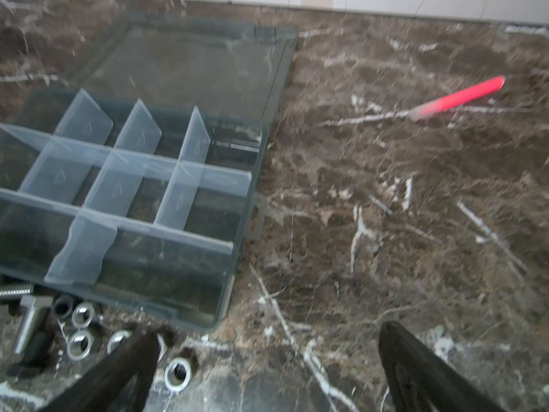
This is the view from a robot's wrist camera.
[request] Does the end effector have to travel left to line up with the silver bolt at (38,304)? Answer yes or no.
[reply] yes
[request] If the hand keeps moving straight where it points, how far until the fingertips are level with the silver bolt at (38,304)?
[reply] The gripper's remaining advance to be level with the silver bolt at (38,304) is 3.9 inches.
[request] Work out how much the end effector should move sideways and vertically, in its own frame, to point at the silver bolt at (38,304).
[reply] The alignment correction needed for the silver bolt at (38,304) in the gripper's own frame is 8.7 inches left and 3.6 inches down.
